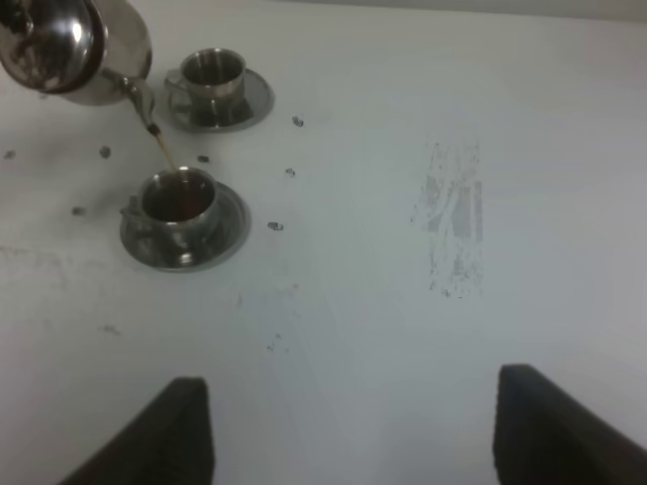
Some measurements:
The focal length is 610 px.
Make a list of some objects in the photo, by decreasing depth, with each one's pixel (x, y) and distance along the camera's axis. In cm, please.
- metal saucer: [257, 103], 57.5 cm
- metal cup: [212, 79], 56.8 cm
- metal saucer: [232, 230], 46.9 cm
- metal cup: [177, 209], 46.3 cm

